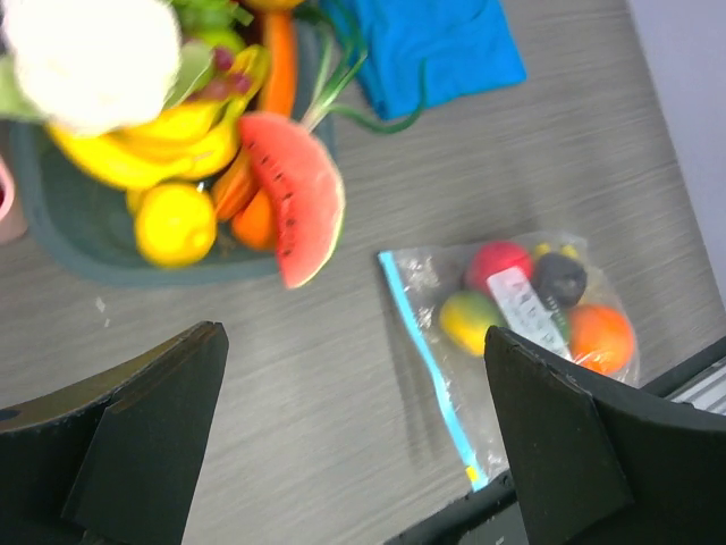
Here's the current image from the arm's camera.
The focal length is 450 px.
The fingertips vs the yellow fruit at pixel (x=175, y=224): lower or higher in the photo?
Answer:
lower
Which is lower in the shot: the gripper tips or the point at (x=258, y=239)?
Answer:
the gripper tips
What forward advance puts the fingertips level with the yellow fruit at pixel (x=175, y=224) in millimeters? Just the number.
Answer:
192
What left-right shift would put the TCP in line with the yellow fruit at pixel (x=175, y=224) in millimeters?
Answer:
left 154
